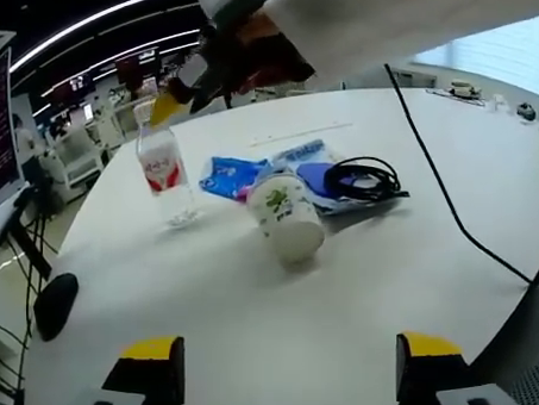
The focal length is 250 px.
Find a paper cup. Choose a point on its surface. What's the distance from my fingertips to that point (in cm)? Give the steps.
Where the fingertips would meet: pixel (285, 325), depth ≈ 12.4 cm
Paper cup: pixel (279, 203), depth ≈ 25.2 cm
Ahead = object depth − fingertip depth = 25.2 − 12.4 = 12.8 cm
Right of the fingertips ≈ -0.9 cm
Down from the fingertips ≈ -7.5 cm
Straight-line distance = √(ahead² + right² + down²) = √(12.8² + (-0.9)² + (-7.5)²) = 14.9 cm
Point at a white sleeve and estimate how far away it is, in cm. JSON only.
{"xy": [348, 14], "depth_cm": 13.5}
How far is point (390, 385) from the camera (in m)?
0.148
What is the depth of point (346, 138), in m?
0.550
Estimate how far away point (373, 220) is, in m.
0.302
